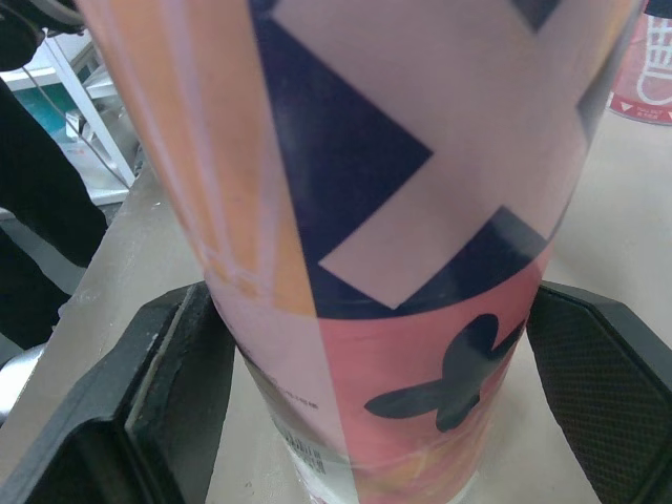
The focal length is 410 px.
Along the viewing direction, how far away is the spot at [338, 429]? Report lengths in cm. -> Approximately 6.7 cm.
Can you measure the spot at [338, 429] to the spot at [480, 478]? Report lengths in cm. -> Approximately 5.6 cm.
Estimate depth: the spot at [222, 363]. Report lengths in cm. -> Approximately 7.7 cm.
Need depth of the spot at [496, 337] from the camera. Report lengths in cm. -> Approximately 6.2 cm.
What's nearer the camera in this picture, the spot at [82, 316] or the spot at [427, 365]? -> The spot at [427, 365].
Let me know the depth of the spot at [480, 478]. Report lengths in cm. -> Approximately 10.1 cm.
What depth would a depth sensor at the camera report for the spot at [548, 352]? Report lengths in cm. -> Approximately 8.0 cm.
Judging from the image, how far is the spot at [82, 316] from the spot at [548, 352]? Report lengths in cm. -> Approximately 17.8 cm.
